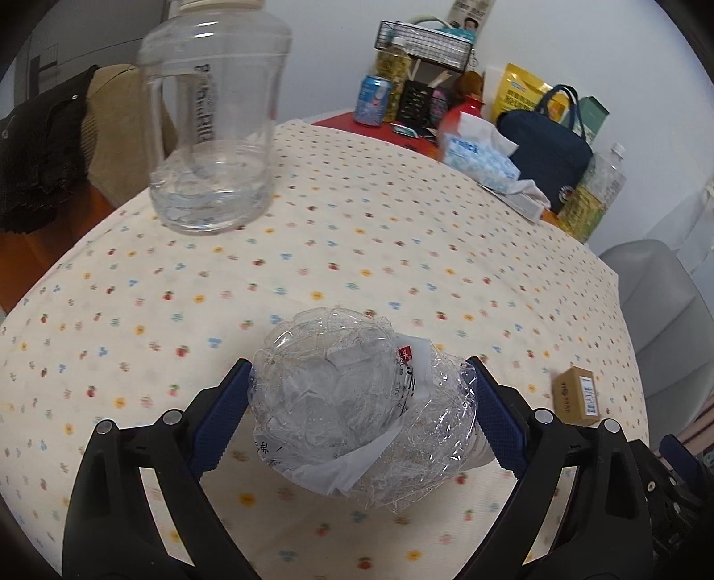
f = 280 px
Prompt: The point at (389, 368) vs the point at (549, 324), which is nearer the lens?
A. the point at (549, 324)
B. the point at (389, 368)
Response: B

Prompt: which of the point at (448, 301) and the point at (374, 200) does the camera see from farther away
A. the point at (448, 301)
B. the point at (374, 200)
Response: B

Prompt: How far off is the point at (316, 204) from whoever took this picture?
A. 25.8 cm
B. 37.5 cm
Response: A

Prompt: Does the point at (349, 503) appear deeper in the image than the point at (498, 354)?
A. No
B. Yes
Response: A

